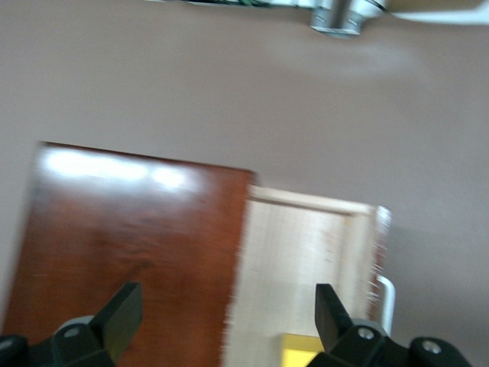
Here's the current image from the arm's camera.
Prompt: up or down, end-effector frame, gripper line to the block at (306, 352), how far
Response: Target offset 142 mm down.

Prompt: What lateral correction lines the TCP up with the box at (131, 245)?
Response: That's 115 mm left.

Prompt: tcp to the tray at (306, 253) along the approach axis, how far
Response: 222 mm or so.

Prompt: For alignment with the block at (306, 352), would you move the gripper left or right?
Response: Pretty sure it's right.

Prompt: Quick one: lateral offset from the jaws to the tray at (306, 253)?
Response: Just about 88 mm right.

